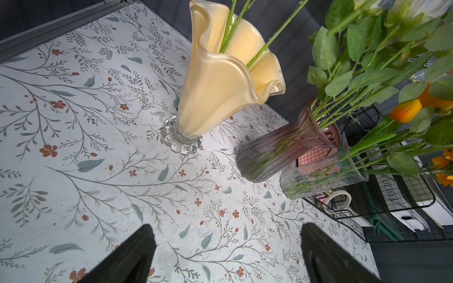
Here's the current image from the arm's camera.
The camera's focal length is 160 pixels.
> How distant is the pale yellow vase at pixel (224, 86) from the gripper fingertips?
5.7 in
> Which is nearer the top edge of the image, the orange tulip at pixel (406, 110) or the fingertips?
the orange tulip at pixel (406, 110)
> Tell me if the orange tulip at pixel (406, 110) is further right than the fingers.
yes
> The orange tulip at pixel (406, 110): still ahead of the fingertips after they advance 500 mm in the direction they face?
no
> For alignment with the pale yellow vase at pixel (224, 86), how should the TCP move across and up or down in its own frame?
left: 0.1 in / up: 2.2 in
